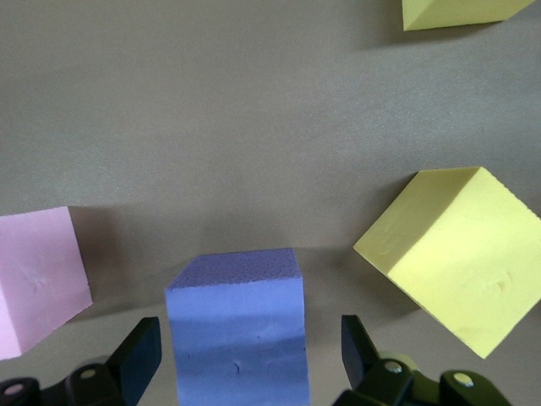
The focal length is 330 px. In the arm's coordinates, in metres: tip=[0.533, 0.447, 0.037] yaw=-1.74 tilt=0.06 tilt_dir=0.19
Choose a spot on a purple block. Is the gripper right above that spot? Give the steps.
Purple block: at (237, 338)
Spot straight below the gripper: (251, 323)
Offset right in the image: about -0.004 m
Offset up in the image: about 0.004 m
Image right, in the arm's axes = (cos(yaw), sin(yaw)) = (cos(-1.74), sin(-1.74)) = (-0.168, -0.986)
Image up, in the arm's axes = (-sin(yaw), cos(yaw)) = (0.986, -0.168)
Move = offset right * image right + offset up * image up = -0.004 * (-0.168, -0.986) + 0.004 * (0.986, -0.168) = (0.005, 0.003) m
Target = tip + move = (0.533, 0.447) + (0.005, 0.003) = (0.538, 0.450) m
Distance to move = sqrt(0.005^2 + 0.003^2) = 0.006 m
Lined up (within 0.02 m)? 0.006 < 0.02, so yes
